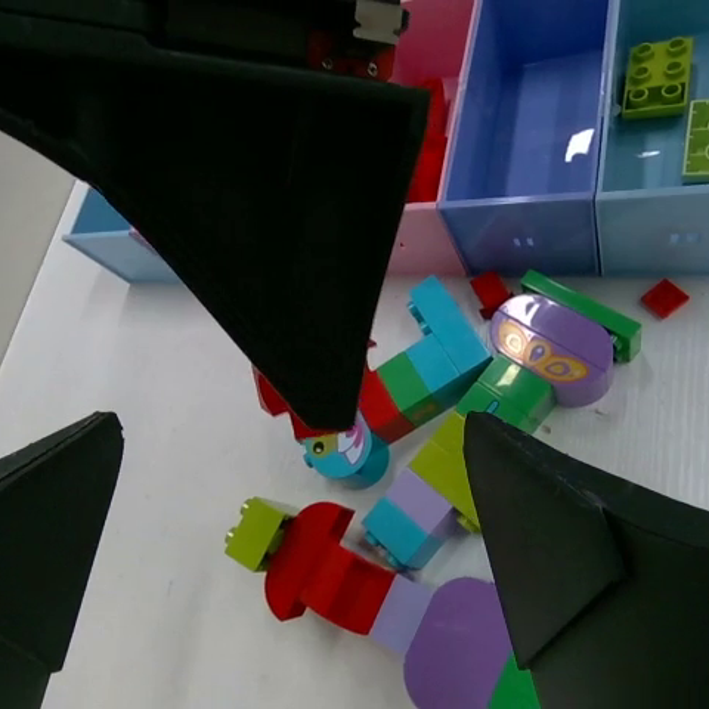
After mirroring the image top-to-bottom, on which side of the gripper, left or right, would the red plastic brick at 665,299 sit?
Answer:
right
Moving the yellow-green lego at 658,65 away from the photo's centre by pushing: which side is the pusher on, right or left?
Answer:
left
If someone viewed this photo upside down, would the yellow-green lego at 658,65 look lower than the red plastic brick at 665,299 to them?
Answer:
yes
If I tell the robot to shift its gripper rightward in the camera frame, will that help it reach the yellow-green lego at 658,65?
Answer:
yes
